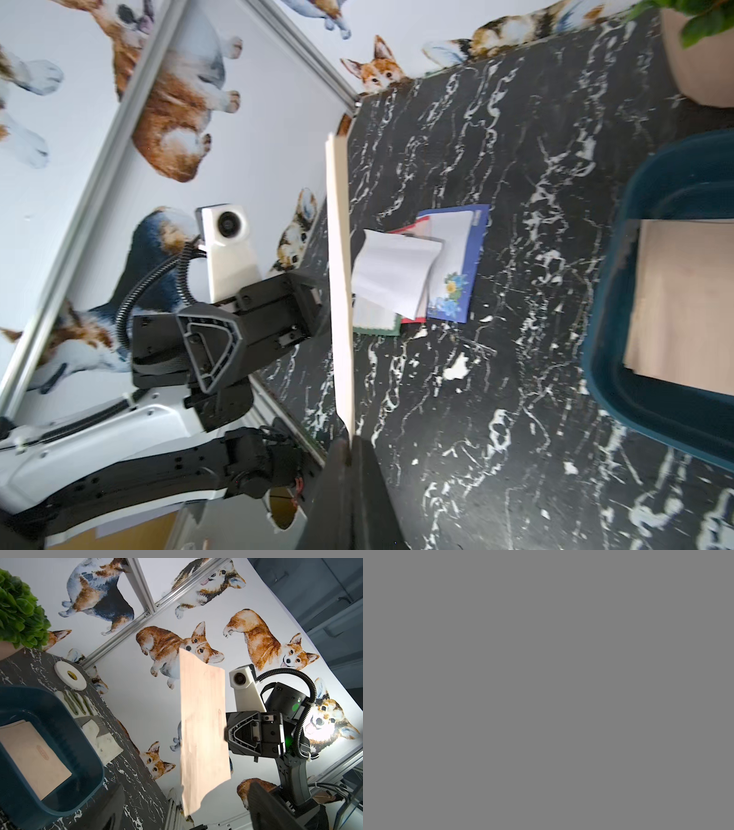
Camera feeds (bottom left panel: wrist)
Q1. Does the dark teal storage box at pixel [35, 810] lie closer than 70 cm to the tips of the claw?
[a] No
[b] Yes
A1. b

